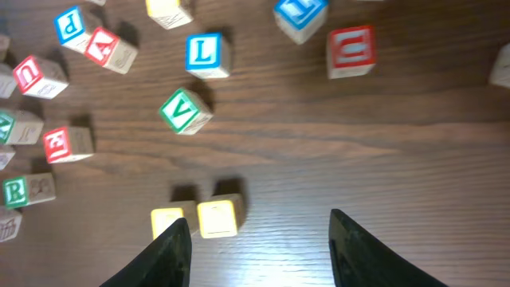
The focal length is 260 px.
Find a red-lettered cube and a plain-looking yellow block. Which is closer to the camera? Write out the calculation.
Red-lettered cube: at (68, 140), depth ≈ 25.1 cm
Plain-looking yellow block: at (220, 211), depth ≈ 21.3 cm
Compare the depths: 21.3 < 25.1
Closer: plain-looking yellow block
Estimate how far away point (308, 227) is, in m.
0.228
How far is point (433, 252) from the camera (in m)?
0.206
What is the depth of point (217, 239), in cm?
24.7
